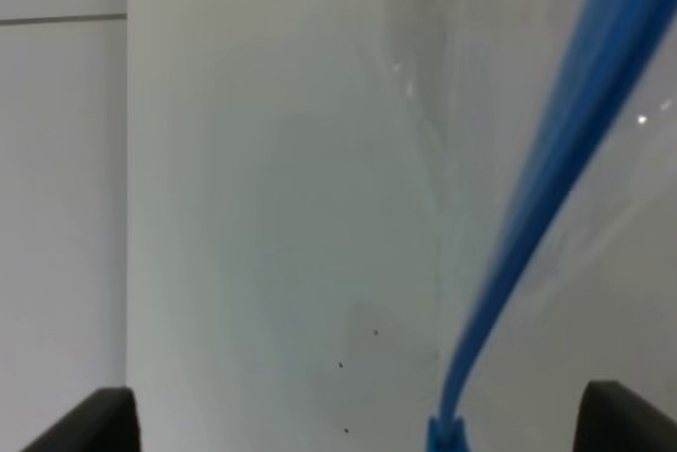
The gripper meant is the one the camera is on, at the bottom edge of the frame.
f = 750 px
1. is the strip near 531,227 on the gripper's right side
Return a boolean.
True
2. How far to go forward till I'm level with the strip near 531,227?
Approx. 8.7 centimetres
